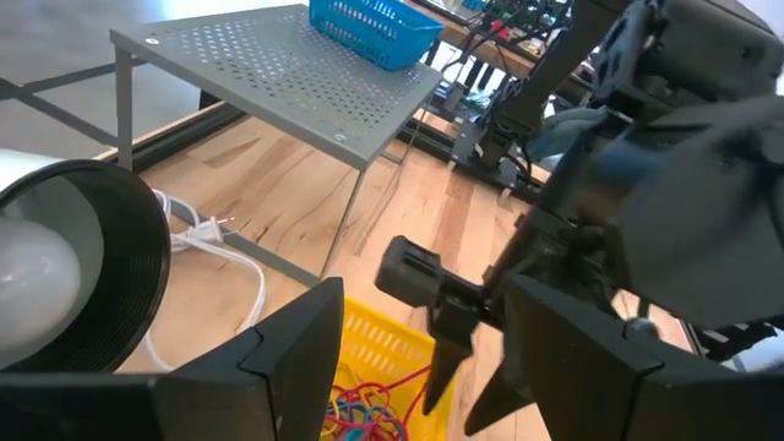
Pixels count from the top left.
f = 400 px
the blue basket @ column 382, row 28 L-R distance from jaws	26mm left.
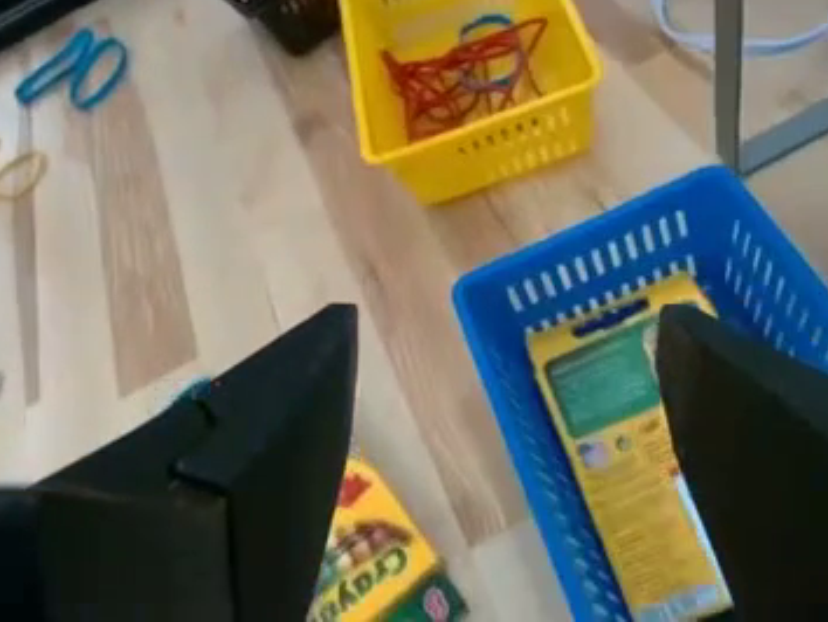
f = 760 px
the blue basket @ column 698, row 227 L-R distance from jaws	91mm right.
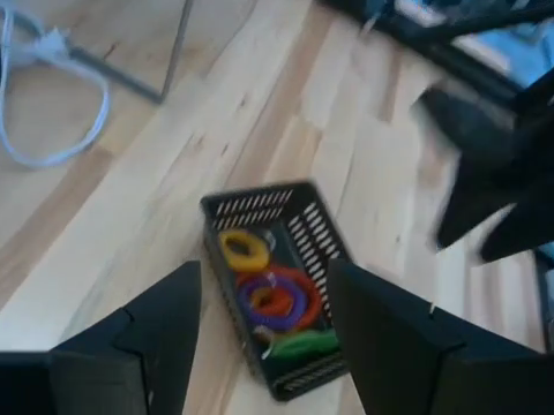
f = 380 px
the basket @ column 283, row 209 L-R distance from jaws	34mm right.
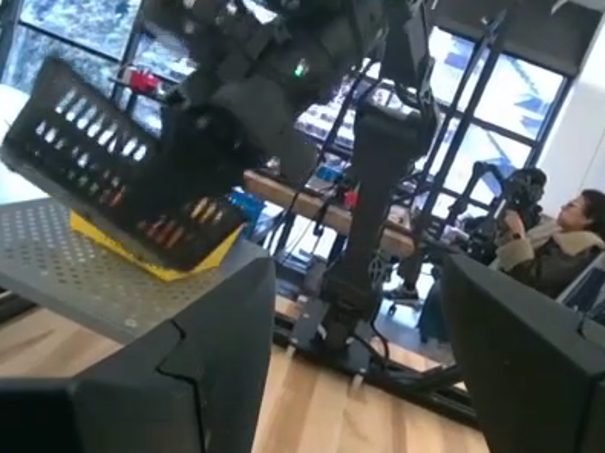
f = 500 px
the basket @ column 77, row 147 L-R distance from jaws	144mm left.
